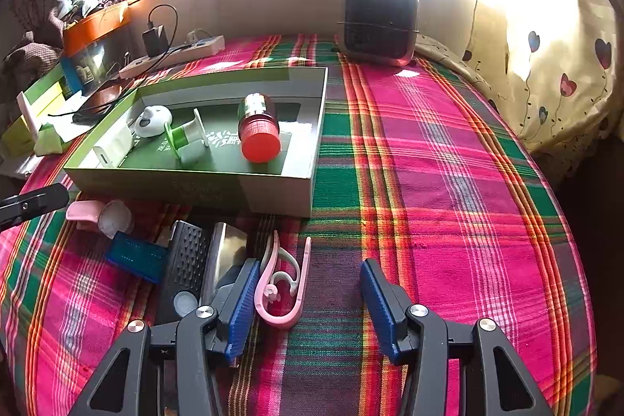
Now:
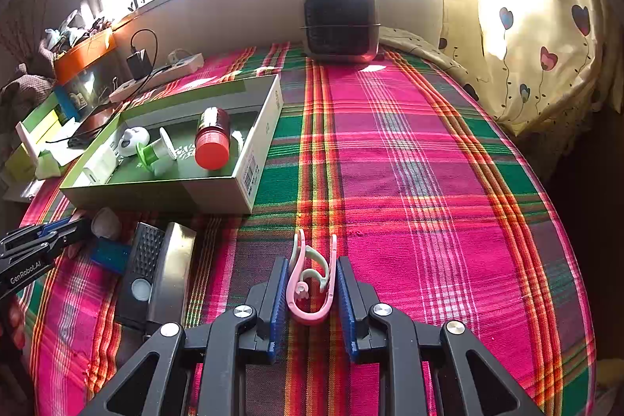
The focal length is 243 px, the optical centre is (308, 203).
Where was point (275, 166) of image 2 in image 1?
[329, 167]
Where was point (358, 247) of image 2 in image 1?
[423, 260]
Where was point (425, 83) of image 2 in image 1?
[458, 96]
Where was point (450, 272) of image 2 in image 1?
[497, 285]
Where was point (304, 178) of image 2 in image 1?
[363, 183]
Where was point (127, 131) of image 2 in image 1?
[148, 109]
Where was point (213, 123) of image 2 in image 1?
[260, 110]
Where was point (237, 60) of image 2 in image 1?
[263, 46]
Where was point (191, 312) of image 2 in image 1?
hidden
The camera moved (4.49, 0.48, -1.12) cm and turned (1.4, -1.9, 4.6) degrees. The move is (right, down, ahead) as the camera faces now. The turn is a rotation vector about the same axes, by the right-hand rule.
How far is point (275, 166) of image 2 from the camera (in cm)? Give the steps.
Match in image 1: (329, 167)
Lens distortion: small
Without the rotation = (329, 167) rotated by (-1.4, 1.9, -4.6) degrees = (334, 171)
Shift in x = 334 − 275 = 59 px
Pixels from centre = 334 − 308 = 26 px
Depth = (focal length × move right − pixels from centre × move ahead) ÷ shift = (243 × 4.49 − 26 × (-1.12)) ÷ 59 = (1091.07 − (-29.12)) ÷ 59 = 1120.19 ÷ 59 = 19.0 cm
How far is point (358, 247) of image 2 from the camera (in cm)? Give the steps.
Match in image 1: (423, 260)
Lens distortion: too large to triangulate
Depth ≈ 13.5 cm
